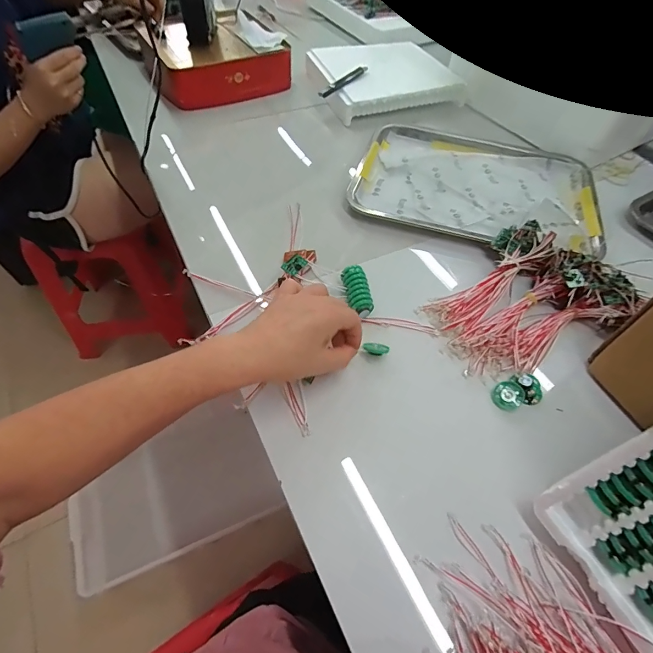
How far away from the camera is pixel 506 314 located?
0.44 meters

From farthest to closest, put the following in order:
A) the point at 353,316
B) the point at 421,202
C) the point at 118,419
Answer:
the point at 421,202 > the point at 353,316 > the point at 118,419

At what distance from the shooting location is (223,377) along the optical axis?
0.953 feet

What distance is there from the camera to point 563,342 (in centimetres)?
43.3

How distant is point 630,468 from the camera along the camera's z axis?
27.5 cm

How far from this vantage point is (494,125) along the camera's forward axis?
0.71m

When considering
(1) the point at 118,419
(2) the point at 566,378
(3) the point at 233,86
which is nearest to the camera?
(1) the point at 118,419

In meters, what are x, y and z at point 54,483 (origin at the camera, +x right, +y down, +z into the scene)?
(-0.179, 0.103, 0.252)

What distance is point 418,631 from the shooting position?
0.28m

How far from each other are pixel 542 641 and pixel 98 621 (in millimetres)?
912

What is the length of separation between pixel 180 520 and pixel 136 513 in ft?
0.42

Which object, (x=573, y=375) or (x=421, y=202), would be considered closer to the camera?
(x=573, y=375)

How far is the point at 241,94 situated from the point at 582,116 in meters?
0.58

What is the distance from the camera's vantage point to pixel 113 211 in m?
0.87

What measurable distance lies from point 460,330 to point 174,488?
2.974 feet

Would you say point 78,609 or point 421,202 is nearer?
point 421,202

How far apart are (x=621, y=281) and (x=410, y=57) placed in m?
0.57

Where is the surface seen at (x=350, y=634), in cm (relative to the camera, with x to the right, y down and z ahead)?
(1.7, 22.0, 27.5)

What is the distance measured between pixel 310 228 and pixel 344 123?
28.3 centimetres

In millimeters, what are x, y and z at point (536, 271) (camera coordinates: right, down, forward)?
(259, -68, 476)

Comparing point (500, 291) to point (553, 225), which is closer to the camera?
point (500, 291)

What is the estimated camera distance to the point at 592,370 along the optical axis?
402 millimetres

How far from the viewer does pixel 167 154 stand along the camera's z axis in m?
0.54
